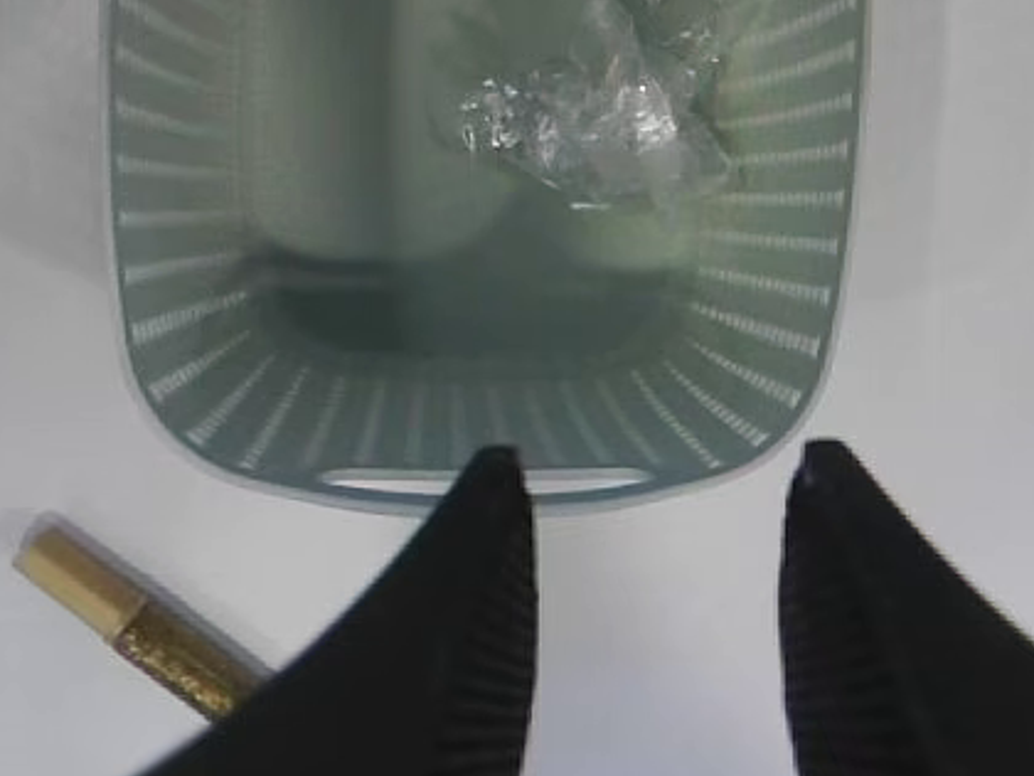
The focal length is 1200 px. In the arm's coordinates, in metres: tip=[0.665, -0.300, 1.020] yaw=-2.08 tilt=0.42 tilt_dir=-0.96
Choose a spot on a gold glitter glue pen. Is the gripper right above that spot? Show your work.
Gold glitter glue pen: at (148, 634)
Where the gripper would land: (488, 275)
Gap right in the image ≈ -0.088 m
Gap up in the image ≈ -0.089 m
Image right, in the arm's axes = (cos(yaw), sin(yaw)) = (cos(-2.08), sin(-2.08)) = (-0.487, -0.873)
Image up, in the arm's axes = (-sin(yaw), cos(yaw)) = (0.873, -0.487)
Move = gap right · image right + gap up · image up = -0.088 · (-0.487, -0.873) + (-0.089) · (0.873, -0.487) = (-0.035, 0.120) m
New position = tip + move = (0.665, -0.300) + (-0.035, 0.120) = (0.630, -0.180) m
Distance to move = √((-0.035)² + 0.120²) = 0.125 m
Lined up (within 0.02 m)? 0.125 ≥ 0.02, so no
